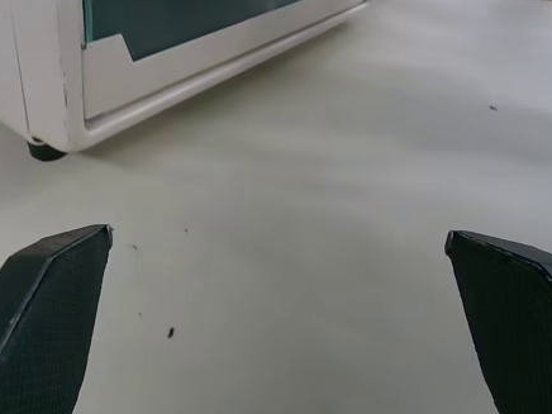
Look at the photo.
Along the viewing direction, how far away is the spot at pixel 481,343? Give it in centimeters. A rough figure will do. around 9 centimeters
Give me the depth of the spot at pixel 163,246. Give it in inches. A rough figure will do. around 7 inches
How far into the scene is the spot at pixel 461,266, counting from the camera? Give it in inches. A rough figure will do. around 4 inches
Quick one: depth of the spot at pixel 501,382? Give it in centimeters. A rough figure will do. around 8 centimeters
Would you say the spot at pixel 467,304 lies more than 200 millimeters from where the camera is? no
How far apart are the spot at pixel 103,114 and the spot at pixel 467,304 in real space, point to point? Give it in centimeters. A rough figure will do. around 15 centimeters
